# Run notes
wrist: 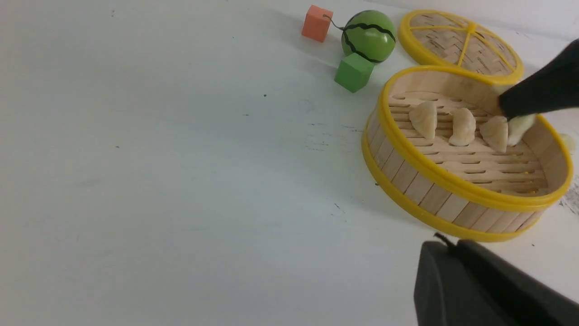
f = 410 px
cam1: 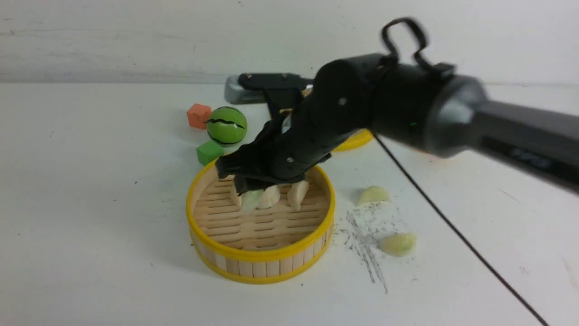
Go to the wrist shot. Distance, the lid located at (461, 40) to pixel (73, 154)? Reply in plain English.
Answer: The actual distance between the lid located at (461, 40) and pixel (73, 154) is close to 60.6 centimetres.
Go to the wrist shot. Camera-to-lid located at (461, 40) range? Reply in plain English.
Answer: The lid located at (461, 40) is at a depth of 68.5 centimetres.
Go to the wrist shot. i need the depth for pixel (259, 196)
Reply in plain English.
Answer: Pixel (259, 196) has a depth from the camera of 40.4 centimetres.
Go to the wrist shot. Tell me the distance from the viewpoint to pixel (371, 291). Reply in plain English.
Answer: The depth of pixel (371, 291) is 36.0 centimetres.
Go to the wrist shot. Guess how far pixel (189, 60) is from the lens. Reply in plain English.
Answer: Looking through the camera, pixel (189, 60) is about 53.4 centimetres away.
